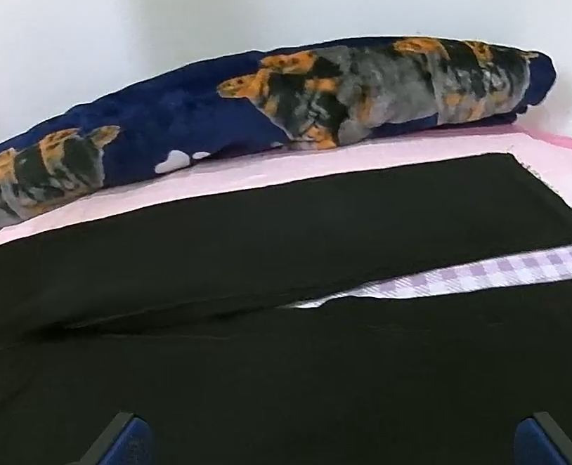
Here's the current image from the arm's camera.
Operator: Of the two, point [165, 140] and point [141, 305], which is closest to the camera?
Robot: point [141, 305]
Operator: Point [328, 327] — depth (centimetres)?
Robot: 29.1 cm
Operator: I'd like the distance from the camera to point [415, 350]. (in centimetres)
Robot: 26.2 cm
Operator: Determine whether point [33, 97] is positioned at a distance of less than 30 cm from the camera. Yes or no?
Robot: no
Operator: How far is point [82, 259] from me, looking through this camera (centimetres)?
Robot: 41.6 cm
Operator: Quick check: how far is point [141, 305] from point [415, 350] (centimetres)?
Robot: 21.9 cm
